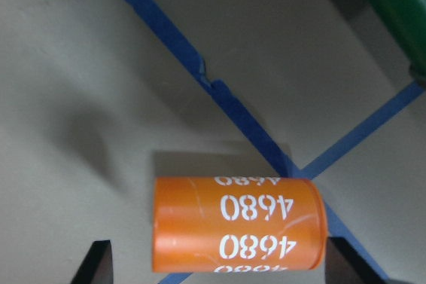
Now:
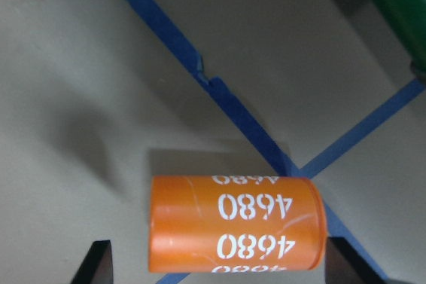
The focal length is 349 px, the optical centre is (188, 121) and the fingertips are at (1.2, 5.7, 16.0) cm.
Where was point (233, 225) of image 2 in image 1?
[235, 225]
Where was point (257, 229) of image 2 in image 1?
[258, 229]
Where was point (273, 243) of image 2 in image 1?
[275, 244]
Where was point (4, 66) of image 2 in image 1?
[11, 70]
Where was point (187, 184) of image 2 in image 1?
[190, 186]
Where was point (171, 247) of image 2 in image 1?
[175, 247]
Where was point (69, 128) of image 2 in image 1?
[73, 130]
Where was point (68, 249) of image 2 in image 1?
[72, 249]
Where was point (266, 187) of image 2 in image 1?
[268, 188]
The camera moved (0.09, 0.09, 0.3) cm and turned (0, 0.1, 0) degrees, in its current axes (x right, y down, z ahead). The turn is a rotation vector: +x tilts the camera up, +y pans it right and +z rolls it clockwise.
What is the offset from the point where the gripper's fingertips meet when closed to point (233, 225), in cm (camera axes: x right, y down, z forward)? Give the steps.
In image 1: (235, 225)
Lens distortion: small
With the camera's turn undone = (235, 225) rotated by (0, -0.1, 0) degrees = (234, 225)
Shift in x = 234 − 233 = 1 px, too small to triangulate
Depth ≈ 15.5 cm
Right of the camera = (x − centre x) × depth ÷ focal length = (233 − 188) × 15.5 ÷ 349 = 2.0 cm
Down from the camera = (y − centre y) × depth ÷ focal length = (225 − 121) × 15.5 ÷ 349 = 4.6 cm
Offset = (right, down, depth) − fingertips = (2.0, 4.6, 15.5) − (1.2, 5.7, 16.0) = (0.8, -1.1, -0.5) cm
Between the fingers? maybe
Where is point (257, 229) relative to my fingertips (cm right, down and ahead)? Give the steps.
In image 1: (258, 229)
Lens distortion: small
With the camera's turn undone = (258, 229) rotated by (0, -0.1, 0) degrees = (257, 229)
Shift in x = 257 − 257 = 0 px, too small to triangulate
Depth ≈ 15.5 cm
Right of the camera = (x − centre x) × depth ÷ focal length = (257 − 188) × 15.5 ÷ 349 = 3.1 cm
Down from the camera = (y − centre y) × depth ÷ focal length = (229 − 121) × 15.5 ÷ 349 = 4.8 cm
Offset = (right, down, depth) − fingertips = (3.1, 4.8, 15.5) − (1.2, 5.7, 16.0) = (1.9, -0.9, -0.5) cm
Between the fingers? yes
